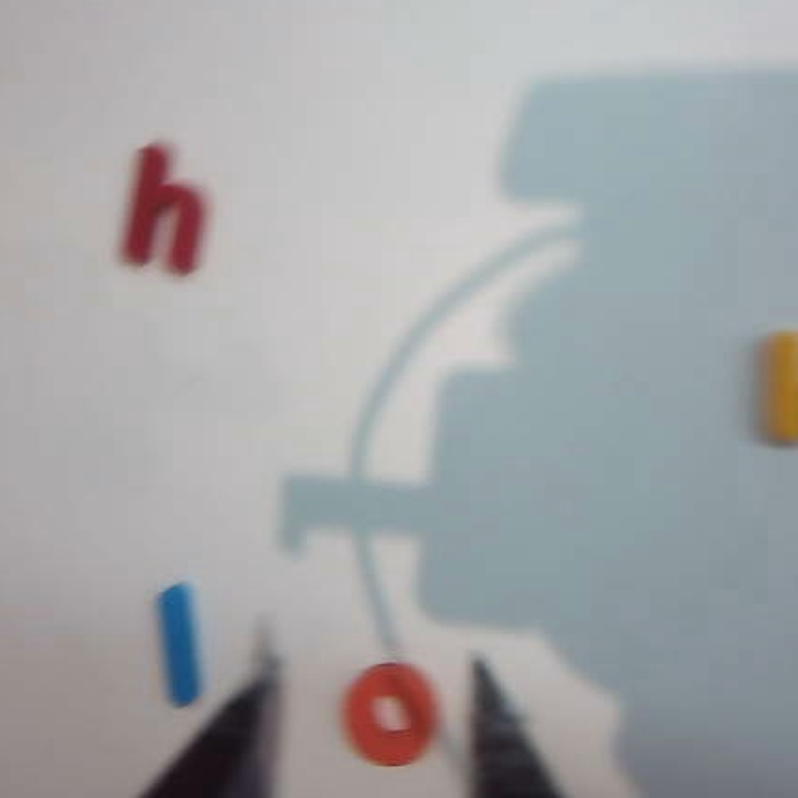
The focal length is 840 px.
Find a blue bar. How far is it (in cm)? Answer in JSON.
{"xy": [177, 625], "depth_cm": 22.3}
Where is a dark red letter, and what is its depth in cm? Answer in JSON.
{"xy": [157, 194], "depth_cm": 21.9}
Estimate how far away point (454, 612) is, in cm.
20.9
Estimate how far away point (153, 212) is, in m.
0.220
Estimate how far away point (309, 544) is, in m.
0.217
